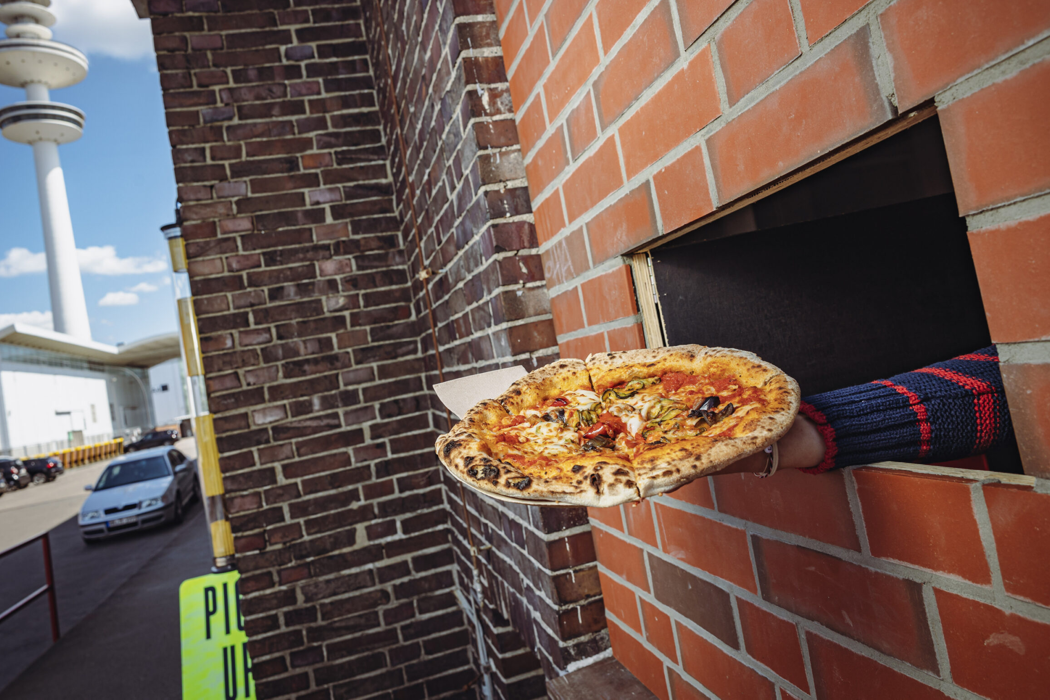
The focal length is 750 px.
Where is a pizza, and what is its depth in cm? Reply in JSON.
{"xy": [620, 425], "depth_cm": 65.5}
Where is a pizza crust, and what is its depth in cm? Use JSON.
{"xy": [605, 467], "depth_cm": 54.8}
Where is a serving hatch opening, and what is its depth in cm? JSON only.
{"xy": [832, 273], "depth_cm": 89.3}
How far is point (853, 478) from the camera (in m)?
0.619
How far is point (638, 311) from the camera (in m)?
0.897
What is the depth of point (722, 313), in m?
0.884
